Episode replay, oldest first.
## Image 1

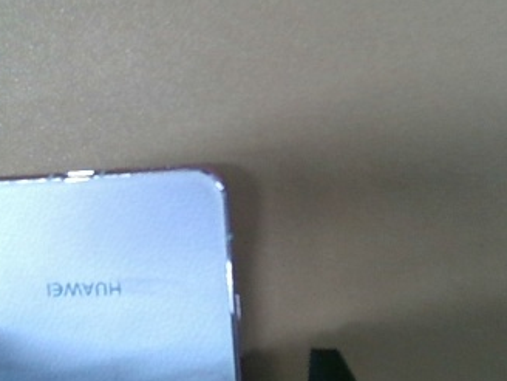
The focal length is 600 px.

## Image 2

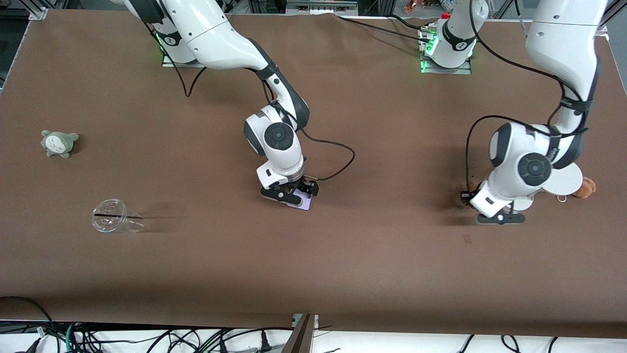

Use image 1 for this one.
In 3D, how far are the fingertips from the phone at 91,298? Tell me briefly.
The distance from the fingertips to the phone at 91,298 is 0.025 meters.

